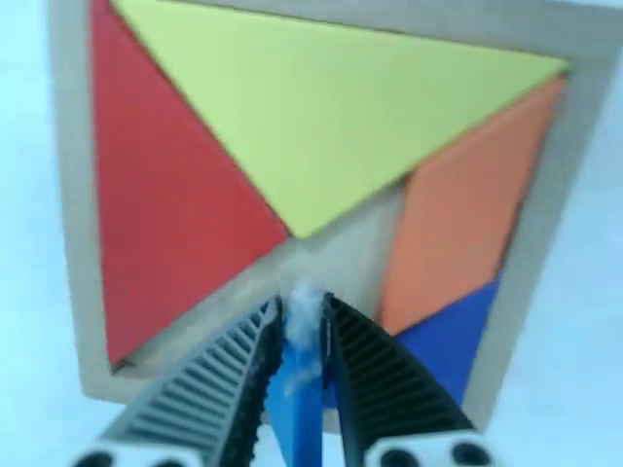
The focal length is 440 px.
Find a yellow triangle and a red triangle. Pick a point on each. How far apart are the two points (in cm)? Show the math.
Yellow triangle: pixel (325, 111), depth ≈ 10.2 cm
Red triangle: pixel (185, 221), depth ≈ 11.5 cm
Difference across the image ≈ 4.4 cm
Depth difference = 11.5 − 10.2 = 1.3 cm
Straight-line distance = √(difference across the image² + depth difference²) = √(4.4² + 1.3²) = 4.6 cm
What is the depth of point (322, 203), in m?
0.109
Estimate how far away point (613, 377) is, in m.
0.128
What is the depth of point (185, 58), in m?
0.101
